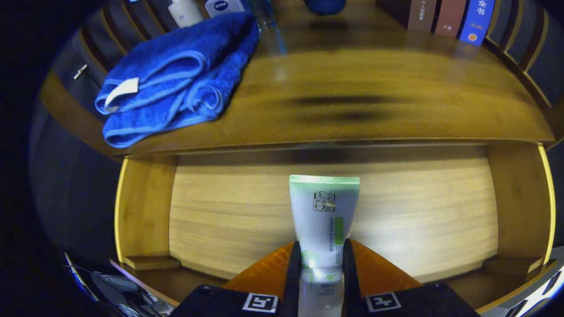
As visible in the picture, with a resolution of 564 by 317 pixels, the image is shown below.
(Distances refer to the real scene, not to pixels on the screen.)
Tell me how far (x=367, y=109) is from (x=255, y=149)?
3.40 inches

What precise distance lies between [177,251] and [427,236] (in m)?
0.36

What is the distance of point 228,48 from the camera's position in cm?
16.0

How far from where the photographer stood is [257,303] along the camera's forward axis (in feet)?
0.19

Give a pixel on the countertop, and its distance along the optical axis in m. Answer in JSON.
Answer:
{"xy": [356, 93], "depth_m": 0.136}

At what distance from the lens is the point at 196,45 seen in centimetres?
13.0

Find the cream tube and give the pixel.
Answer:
(323, 223)

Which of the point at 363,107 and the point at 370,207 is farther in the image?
the point at 370,207

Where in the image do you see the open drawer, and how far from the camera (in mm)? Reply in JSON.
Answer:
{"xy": [233, 204], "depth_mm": 260}

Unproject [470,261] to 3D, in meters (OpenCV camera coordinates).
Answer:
(0.222, 0.151, 0.130)

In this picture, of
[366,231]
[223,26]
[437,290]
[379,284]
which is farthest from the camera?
[366,231]

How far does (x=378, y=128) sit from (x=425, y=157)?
5.65 inches

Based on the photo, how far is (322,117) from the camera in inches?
5.29

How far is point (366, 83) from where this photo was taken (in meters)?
0.14

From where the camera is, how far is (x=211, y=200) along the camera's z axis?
27.3 cm

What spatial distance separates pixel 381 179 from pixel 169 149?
228 millimetres

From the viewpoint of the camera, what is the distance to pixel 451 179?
0.594 feet

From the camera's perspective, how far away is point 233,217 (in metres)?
0.25

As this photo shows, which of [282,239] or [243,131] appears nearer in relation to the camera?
[243,131]

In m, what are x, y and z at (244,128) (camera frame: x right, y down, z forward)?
(-0.029, -0.026, 0.150)
